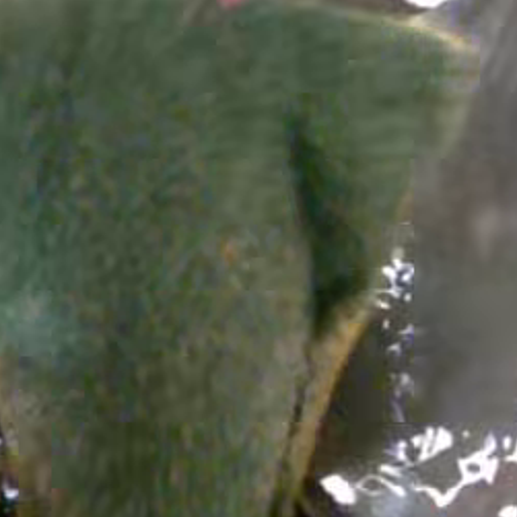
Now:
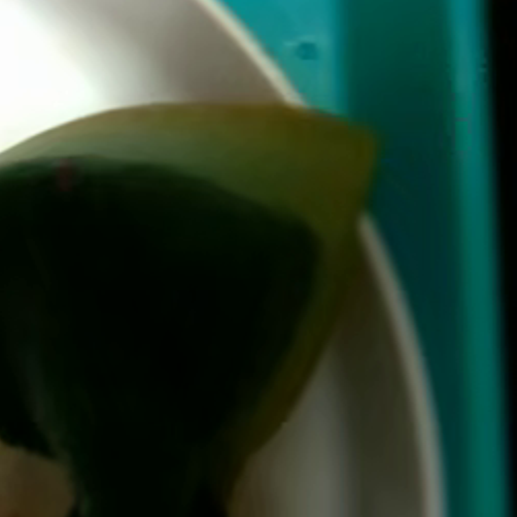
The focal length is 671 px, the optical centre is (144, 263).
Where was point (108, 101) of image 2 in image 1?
out of view
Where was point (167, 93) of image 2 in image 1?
out of view
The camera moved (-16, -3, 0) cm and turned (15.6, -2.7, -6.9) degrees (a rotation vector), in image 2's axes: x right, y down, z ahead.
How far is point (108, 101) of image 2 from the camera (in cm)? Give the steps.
Same point in image 1: out of view, so can't triangulate
Estimated depth ≈ 9.6 cm
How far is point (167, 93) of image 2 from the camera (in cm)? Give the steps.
Same point in image 1: out of view, so can't triangulate
Estimated depth ≈ 9.3 cm
